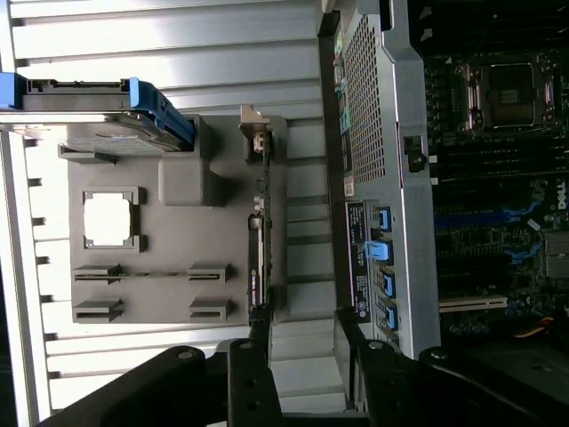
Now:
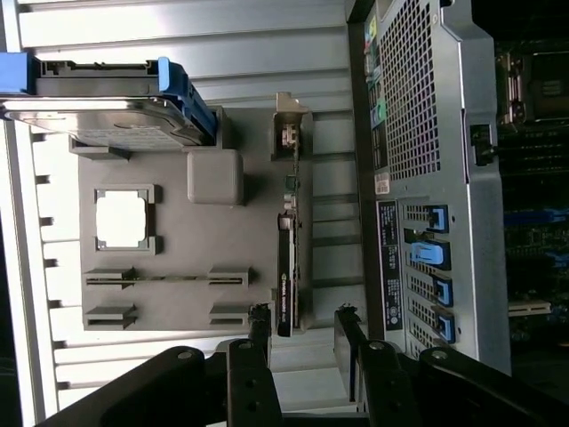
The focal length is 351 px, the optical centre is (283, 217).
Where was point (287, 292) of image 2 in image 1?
[257, 286]
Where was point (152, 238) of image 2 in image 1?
[136, 237]
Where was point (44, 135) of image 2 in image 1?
[36, 141]
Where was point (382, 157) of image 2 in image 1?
[349, 162]
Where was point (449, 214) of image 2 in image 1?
[391, 215]
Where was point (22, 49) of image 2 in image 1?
[15, 61]
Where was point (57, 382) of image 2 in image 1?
[48, 372]
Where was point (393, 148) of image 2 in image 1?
[355, 153]
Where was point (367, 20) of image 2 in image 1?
[335, 35]
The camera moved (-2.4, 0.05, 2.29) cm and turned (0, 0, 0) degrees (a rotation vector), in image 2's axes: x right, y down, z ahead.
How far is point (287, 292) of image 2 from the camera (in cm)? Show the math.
Same point in image 1: (257, 286)
Lens distortion: small
Without the rotation = (257, 286) rotated by (0, 0, 0) degrees = (257, 286)
Disparity in x = 257 - 287 = -30 px
Pixels from centre = 257 - 283 = -26 px
Depth = (focal length * move right - pixels from centre * move ahead) / disparity = (351 * (-2.4) - (-26) * 2.29) / (-30) = (-842.4 - (-59.54)) / (-30) = -782.86 / (-30) = 26.1 cm
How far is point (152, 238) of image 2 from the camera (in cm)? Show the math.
Same point in image 1: (136, 237)
Lens distortion: small
Without the rotation = (136, 237) rotated by (0, 0, 0) degrees = (136, 237)
Disparity in x = 136 - 152 = -16 px
Pixels from centre = 136 - 283 = -147 px
Depth = (focal length * move right - pixels from centre * move ahead) / disparity = (351 * (-2.4) - (-147) * 2.29) / (-16) = (-842.4 - (-336.63)) / (-16) = -505.77 / (-16) = 31.6 cm
